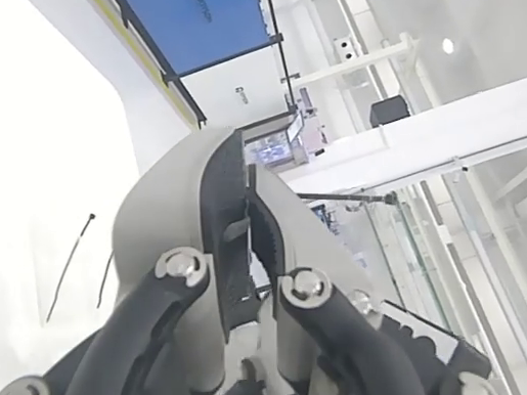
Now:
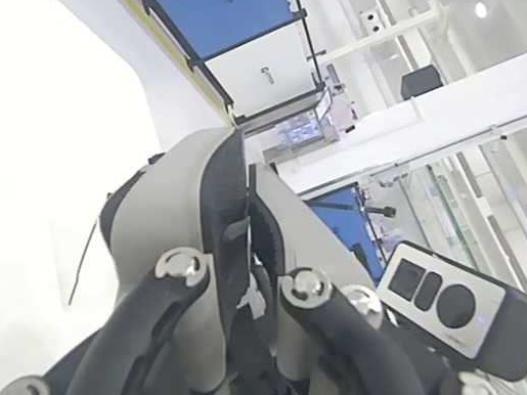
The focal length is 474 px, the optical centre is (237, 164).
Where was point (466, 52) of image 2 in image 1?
[432, 85]
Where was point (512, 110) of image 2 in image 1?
[473, 143]
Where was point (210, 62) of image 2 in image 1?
[185, 79]
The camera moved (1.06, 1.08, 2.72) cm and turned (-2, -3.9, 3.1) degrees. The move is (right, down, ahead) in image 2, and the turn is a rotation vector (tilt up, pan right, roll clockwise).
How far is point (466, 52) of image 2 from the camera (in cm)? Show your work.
Same point in image 1: (432, 85)
Lens distortion: small
With the camera's turn undone = (432, 85) rotated by (2, 3.9, -3.1) degrees = (467, 53)
Parallax in x = 467 - 466 = 1 px, too small to triangulate
Depth: about 468.2 cm
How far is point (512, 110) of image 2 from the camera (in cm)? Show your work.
Same point in image 1: (473, 143)
Lens distortion: small
With the camera's turn undone = (473, 143) rotated by (2, 3.9, -3.1) degrees = (513, 111)
Parallax in x = 513 - 512 = 1 px, too small to triangulate
Depth: about 275.2 cm
